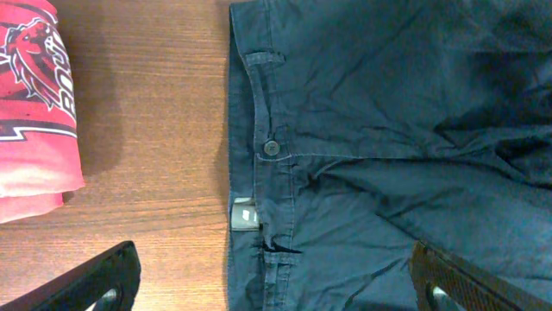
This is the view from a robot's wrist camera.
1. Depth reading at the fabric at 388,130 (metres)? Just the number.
0.322
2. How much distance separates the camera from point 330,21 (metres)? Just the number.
0.325
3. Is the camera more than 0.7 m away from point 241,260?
No.
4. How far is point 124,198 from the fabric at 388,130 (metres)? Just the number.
0.300
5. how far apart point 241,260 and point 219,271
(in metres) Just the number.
0.026
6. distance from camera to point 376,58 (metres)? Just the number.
0.330
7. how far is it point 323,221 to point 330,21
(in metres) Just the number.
0.229
